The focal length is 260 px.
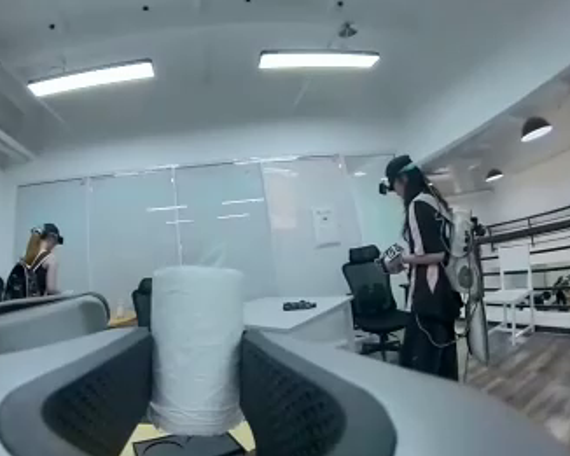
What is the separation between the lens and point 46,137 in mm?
2316

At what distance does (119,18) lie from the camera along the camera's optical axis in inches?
68.45

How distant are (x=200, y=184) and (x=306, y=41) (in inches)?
81.12

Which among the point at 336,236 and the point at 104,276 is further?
the point at 336,236

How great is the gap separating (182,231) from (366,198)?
221.9 centimetres

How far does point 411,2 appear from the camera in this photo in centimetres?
242.7

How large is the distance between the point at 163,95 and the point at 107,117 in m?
0.79

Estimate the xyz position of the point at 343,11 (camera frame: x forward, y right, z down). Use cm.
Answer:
(243.5, 79.7, -229.6)

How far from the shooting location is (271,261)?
2883 mm

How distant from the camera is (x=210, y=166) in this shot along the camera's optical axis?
285.0 cm

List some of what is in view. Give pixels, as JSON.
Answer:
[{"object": "roll", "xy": [198, 350]}]

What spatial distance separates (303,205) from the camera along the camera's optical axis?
3078 mm

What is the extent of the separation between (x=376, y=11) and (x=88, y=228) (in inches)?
162.73

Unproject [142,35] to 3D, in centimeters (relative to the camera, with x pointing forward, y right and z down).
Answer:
(189.6, -126.7, -189.3)

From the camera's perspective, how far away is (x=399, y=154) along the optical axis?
356.3 cm

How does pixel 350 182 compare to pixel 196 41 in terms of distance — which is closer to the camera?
pixel 196 41

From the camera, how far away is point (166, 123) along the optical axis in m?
2.78
